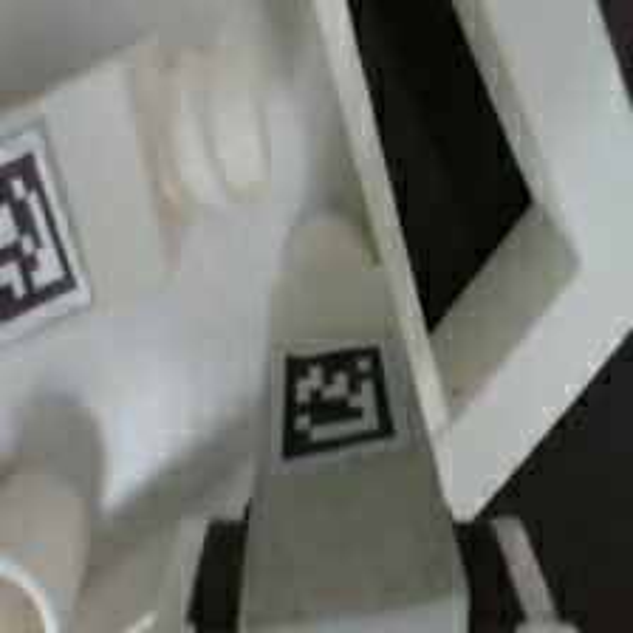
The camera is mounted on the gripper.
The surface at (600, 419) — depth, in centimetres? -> 16.1 cm or so.
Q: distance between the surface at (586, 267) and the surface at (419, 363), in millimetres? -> I get 46 mm.
